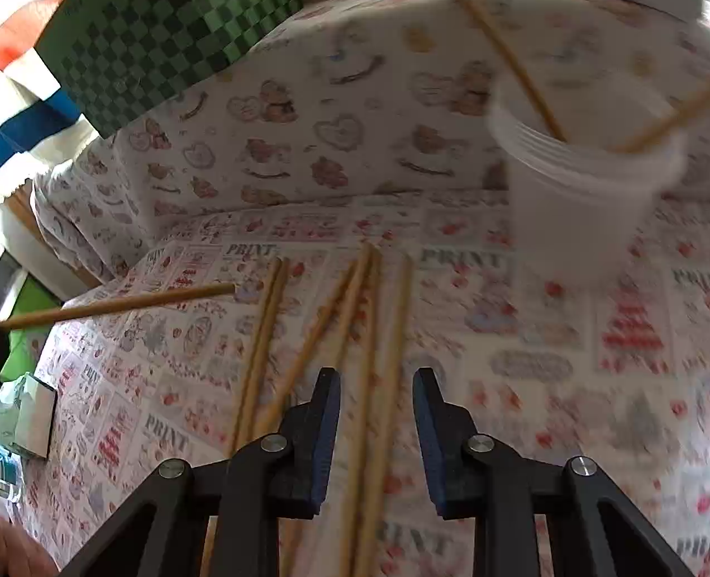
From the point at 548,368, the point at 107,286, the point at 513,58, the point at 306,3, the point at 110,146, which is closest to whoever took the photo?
the point at 513,58

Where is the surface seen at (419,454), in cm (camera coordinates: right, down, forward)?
(3.1, 8.2, 15.4)

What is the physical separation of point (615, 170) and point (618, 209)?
0.077 ft

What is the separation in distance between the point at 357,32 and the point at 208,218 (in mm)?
249

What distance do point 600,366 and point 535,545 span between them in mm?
138

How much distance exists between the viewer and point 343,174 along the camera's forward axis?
0.848ft

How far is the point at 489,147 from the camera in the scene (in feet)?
0.661

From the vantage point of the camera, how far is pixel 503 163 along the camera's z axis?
0.683ft

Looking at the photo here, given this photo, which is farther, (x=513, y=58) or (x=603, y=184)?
(x=513, y=58)

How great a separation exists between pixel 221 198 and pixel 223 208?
0.052ft

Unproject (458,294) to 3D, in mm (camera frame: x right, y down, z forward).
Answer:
(61, 4, 198)

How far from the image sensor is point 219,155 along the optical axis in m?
0.261

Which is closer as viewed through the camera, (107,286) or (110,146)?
(110,146)

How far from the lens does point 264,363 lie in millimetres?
214

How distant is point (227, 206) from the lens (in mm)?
320

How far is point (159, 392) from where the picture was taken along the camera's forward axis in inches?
9.10

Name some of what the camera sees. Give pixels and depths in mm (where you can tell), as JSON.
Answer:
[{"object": "tissue box", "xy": [34, 418]}, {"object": "white plastic cup", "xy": [576, 192], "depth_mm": 109}]

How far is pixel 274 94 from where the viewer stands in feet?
0.665
